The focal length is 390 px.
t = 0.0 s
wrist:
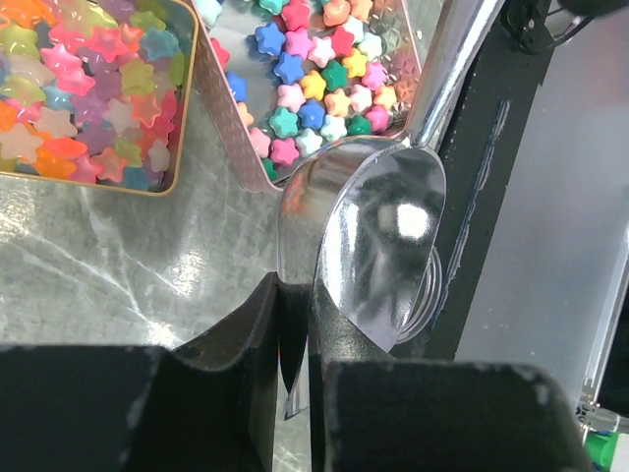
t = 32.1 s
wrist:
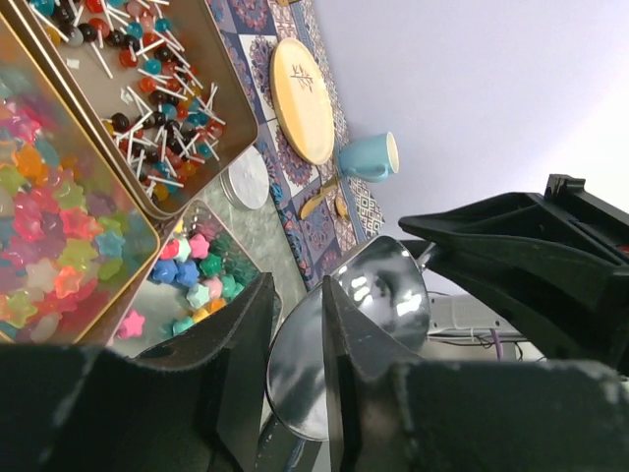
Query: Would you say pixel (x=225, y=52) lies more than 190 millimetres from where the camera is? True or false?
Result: true
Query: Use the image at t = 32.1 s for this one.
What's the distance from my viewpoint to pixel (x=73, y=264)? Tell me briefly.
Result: It's 258 millimetres away.
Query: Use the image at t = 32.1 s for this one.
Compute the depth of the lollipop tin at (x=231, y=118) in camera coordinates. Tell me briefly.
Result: The camera is 416 millimetres from the lollipop tin at (x=231, y=118).
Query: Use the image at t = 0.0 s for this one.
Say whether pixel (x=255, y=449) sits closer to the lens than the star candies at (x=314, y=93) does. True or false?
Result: true
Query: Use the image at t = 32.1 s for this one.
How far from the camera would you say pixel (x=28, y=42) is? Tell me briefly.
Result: Around 221 millimetres.
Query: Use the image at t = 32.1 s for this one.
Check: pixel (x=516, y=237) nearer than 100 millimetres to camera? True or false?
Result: false
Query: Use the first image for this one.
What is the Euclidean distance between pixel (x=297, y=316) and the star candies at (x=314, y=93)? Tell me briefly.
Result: roughly 242 millimetres
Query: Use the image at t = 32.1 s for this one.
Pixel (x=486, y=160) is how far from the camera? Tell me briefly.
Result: Around 793 millimetres.
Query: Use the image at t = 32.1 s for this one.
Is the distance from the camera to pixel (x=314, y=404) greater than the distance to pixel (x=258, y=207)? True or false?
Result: false
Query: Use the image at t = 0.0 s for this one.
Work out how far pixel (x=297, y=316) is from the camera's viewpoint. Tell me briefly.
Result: Maybe 113 millimetres.
